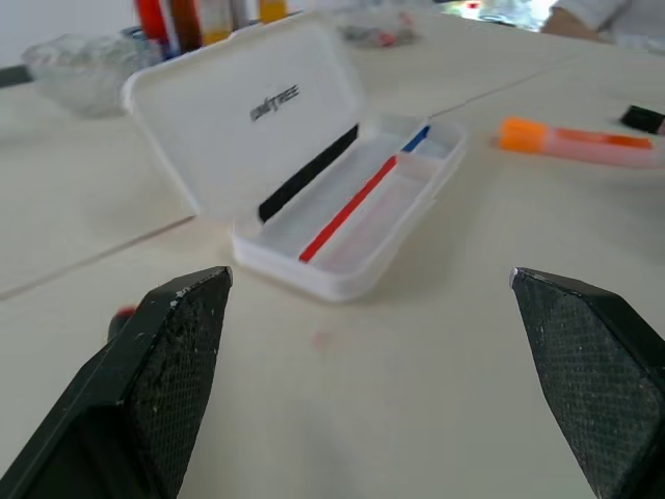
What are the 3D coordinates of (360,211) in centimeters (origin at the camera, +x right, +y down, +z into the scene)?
(1.9, -2.5, 27.2)

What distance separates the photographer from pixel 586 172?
31.1cm

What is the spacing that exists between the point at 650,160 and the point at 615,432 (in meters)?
0.329

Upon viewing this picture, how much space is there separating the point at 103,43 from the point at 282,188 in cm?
31.0

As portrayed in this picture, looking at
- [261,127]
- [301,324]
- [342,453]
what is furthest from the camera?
[261,127]

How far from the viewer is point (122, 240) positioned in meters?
0.255

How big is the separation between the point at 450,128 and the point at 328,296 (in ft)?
0.688

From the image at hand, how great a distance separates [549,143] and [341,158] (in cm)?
16.4

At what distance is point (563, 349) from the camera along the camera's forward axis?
0.079 metres

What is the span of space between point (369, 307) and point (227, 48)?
0.171 m

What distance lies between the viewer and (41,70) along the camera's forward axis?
1.265ft

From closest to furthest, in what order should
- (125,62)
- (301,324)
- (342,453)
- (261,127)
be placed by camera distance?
1. (342,453)
2. (301,324)
3. (261,127)
4. (125,62)

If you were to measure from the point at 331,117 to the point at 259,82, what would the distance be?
0.226 feet

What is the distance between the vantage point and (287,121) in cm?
27.6

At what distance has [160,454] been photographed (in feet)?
0.208

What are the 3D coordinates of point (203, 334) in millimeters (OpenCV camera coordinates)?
(-26, 17, 82)

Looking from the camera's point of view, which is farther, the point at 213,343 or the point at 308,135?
the point at 308,135

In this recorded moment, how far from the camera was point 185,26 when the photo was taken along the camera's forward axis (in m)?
0.402

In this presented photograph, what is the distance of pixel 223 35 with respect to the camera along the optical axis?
369 mm

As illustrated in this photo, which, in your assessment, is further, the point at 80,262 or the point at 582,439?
the point at 80,262

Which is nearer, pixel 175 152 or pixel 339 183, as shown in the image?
pixel 175 152

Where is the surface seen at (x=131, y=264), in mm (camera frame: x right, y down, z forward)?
(-116, 8, 238)

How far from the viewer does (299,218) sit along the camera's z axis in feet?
0.878
